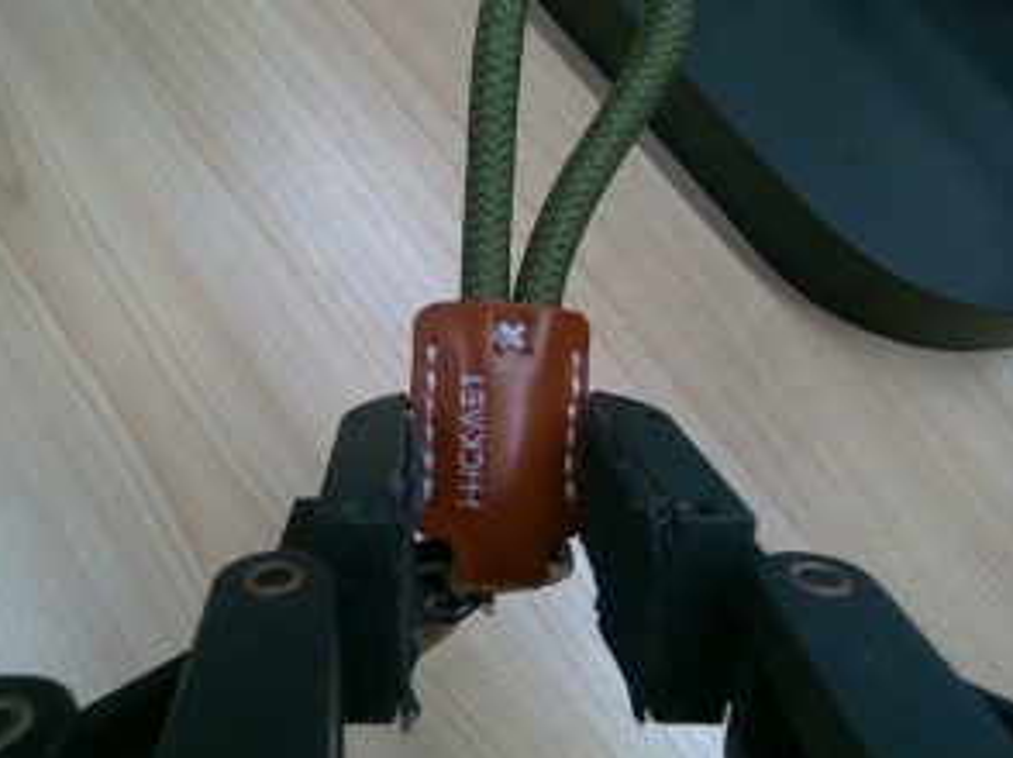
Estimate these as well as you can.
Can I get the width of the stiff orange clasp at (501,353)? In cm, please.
2.1 centimetres
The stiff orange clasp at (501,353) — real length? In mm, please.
37 millimetres
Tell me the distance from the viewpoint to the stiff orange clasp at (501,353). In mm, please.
97 millimetres
